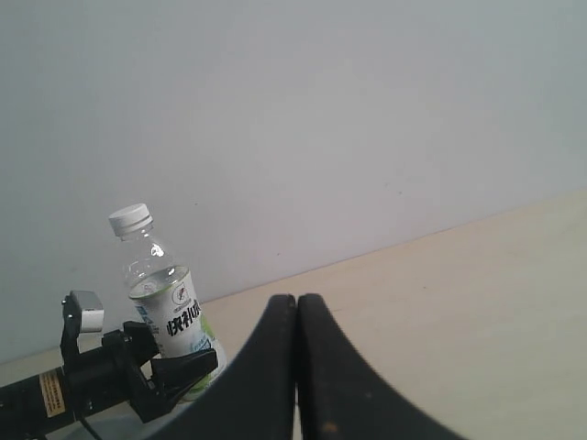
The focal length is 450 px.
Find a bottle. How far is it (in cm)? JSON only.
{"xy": [173, 315], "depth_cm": 46.7}
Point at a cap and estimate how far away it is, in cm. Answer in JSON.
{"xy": [129, 221], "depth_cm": 44.7}
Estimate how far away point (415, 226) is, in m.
0.695
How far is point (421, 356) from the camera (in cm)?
45.3
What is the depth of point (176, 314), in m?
0.469
